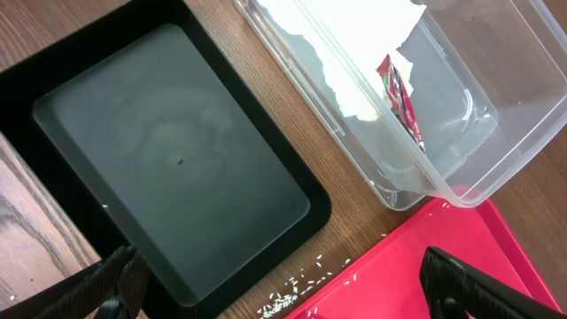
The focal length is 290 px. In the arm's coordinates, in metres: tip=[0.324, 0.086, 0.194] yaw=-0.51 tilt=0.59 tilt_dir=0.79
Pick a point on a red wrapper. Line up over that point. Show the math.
Red wrapper: pixel (402, 109)
Spot straight below the gripper: (247, 213)
Error right in the picture ≈ 0.139 m
Error up in the picture ≈ 0.102 m
Picture right, in the arm's axes = (cos(yaw), sin(yaw)) = (cos(-0.51), sin(-0.51)) = (0.873, -0.488)
Picture up, in the arm's axes = (-sin(yaw), cos(yaw)) = (0.488, 0.873)
Move = error right × picture right + error up × picture up = 0.139 × (0.873, -0.488) + 0.102 × (0.488, 0.873) = (0.171, 0.021) m
New position = tip + move = (0.324, 0.086) + (0.171, 0.021) = (0.495, 0.107) m
Length of the move = √(0.171² + 0.021²) = 0.172 m
Lined up before the move (within 0.02 m)? 0.172 ≥ 0.02, so no
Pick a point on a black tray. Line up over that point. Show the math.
Black tray: pixel (148, 140)
Spot straight below the gripper: (247, 213)
Error right in the picture ≈ -0.101 m
Error up in the picture ≈ 0.072 m
Picture right, in the arm's axes = (cos(yaw), sin(yaw)) = (cos(-0.51), sin(-0.51)) = (0.873, -0.488)
Picture up, in the arm's axes = (-sin(yaw), cos(yaw)) = (0.488, 0.873)
Move = error right × picture right + error up × picture up = -0.101 × (0.873, -0.488) + 0.072 × (0.488, 0.873) = (-0.053, 0.112) m
New position = tip + move = (0.324, 0.086) + (-0.053, 0.112) = (0.271, 0.198) m
Length of the move = √((-0.053)² + 0.112²) = 0.124 m
Lined up before the move (within 0.02 m)? 0.124 ≥ 0.02, so no
